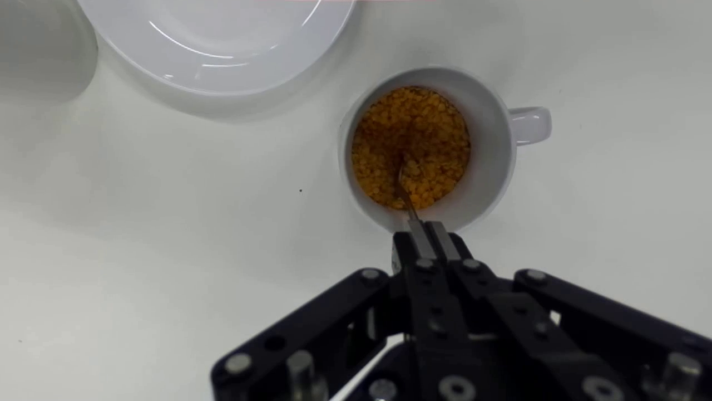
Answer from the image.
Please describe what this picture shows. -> A black robotic gripper holds a thin utensil in a white mug containing small orange-yellow pieces, with part of a white plate nearby on a white surface.
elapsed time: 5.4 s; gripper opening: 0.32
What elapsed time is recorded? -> 5.4 s
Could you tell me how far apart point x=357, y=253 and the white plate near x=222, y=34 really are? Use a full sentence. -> As the crow flies, point x=357, y=253 to the white plate near x=222, y=34 is 0.185 m.
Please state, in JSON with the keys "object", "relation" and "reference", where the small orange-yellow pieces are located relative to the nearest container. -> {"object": "small orange-yellow pieces", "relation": "in", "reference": "white mug"}
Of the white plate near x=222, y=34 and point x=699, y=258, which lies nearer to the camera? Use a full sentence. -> Of point x=699, y=258 and the white plate near x=222, y=34, the one nearer the lens is the white plate near x=222, y=34.
